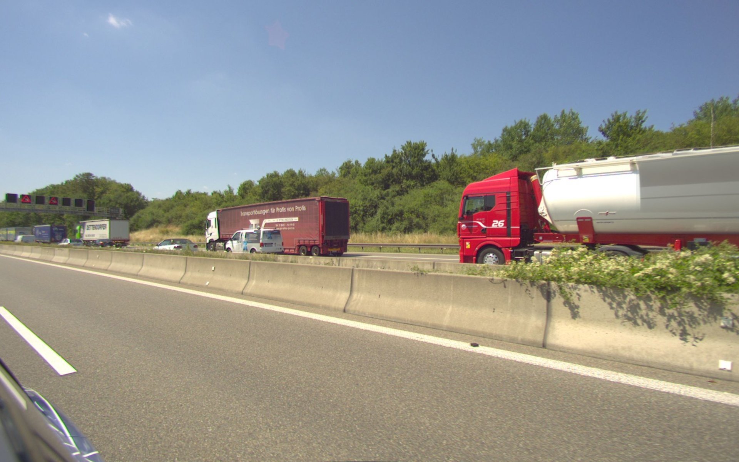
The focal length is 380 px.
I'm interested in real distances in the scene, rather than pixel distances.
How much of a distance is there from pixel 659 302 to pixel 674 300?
0.53ft

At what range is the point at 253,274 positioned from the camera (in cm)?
942

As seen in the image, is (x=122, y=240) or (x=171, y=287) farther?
(x=122, y=240)

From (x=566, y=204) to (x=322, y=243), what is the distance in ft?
54.0

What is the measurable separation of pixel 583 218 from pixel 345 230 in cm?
1635

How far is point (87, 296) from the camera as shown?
973 cm

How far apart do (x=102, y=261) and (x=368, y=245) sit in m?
24.2

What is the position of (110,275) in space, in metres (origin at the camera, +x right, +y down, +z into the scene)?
(-9.88, 1.74, 14.97)

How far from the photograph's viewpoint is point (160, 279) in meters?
12.6

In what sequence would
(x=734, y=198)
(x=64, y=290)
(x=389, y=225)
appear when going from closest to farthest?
(x=734, y=198) → (x=64, y=290) → (x=389, y=225)

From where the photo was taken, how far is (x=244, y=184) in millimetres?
79616

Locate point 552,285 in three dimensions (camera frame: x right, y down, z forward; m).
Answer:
(2.43, 0.70, 4.95)

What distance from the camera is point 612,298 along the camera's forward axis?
4.55 metres

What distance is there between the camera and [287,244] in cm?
2474

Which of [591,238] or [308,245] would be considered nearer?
[591,238]

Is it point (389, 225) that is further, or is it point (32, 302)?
point (389, 225)

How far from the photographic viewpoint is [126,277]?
14.2m

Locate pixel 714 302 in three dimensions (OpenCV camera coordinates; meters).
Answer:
(3.62, 0.73, 3.96)

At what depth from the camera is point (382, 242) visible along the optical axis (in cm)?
3638

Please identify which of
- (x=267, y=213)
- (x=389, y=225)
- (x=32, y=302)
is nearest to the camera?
(x=32, y=302)

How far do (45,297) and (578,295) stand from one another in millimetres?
11771

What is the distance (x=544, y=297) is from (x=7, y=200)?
287ft

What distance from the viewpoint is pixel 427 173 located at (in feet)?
159
